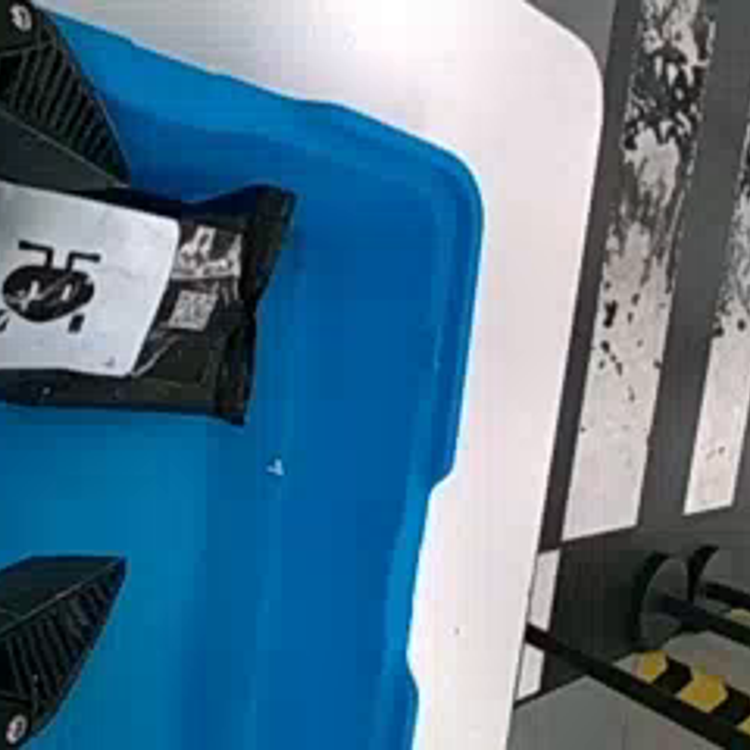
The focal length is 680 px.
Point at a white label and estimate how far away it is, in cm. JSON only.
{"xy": [45, 264], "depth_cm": 18.7}
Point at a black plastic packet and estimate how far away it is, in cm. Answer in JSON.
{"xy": [192, 376], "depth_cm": 22.6}
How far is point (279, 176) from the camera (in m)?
0.227
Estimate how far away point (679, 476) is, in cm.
225.5
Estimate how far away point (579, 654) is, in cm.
157.7
